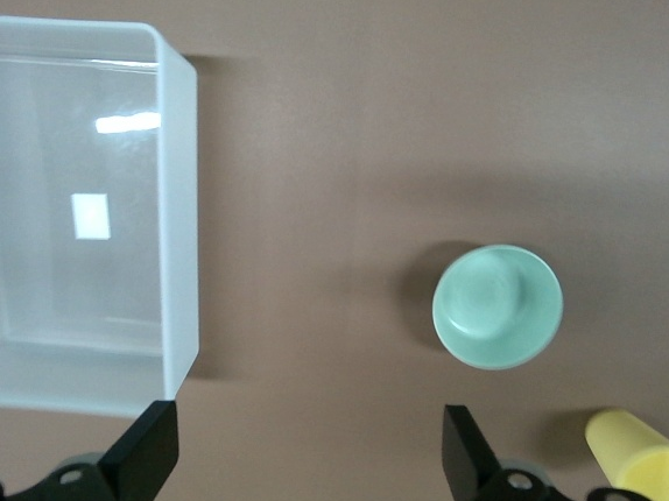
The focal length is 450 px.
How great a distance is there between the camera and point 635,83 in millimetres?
412

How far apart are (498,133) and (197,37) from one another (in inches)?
11.65

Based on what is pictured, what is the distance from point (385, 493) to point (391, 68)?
0.462 m

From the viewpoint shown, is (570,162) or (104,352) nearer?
(570,162)

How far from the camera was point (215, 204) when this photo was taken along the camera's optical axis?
1.494 feet

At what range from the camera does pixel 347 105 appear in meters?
0.429

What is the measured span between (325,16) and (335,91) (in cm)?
6.5

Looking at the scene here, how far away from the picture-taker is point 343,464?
51.1 centimetres

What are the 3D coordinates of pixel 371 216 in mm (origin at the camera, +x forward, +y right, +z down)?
(450, 37, -34)

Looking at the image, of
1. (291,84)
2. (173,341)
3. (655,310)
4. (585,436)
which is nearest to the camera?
(173,341)

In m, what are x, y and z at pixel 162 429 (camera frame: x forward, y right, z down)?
(0.138, -0.053, 0.055)

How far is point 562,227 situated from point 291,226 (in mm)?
269

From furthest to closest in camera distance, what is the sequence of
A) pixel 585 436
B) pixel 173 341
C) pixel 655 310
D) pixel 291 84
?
1. pixel 585 436
2. pixel 655 310
3. pixel 291 84
4. pixel 173 341

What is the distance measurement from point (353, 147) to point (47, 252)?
0.338 m

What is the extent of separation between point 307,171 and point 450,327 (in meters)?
0.216

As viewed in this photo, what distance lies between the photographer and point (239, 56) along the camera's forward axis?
425 mm

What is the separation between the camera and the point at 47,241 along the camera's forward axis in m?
0.471

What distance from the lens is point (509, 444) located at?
0.496 meters

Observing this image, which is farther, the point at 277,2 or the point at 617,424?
the point at 617,424

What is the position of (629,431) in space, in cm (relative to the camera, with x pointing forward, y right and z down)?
(43.8, 29.4, 18.0)

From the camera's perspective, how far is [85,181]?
45.6cm

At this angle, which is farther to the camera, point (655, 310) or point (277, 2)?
point (655, 310)

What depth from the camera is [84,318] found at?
487 millimetres
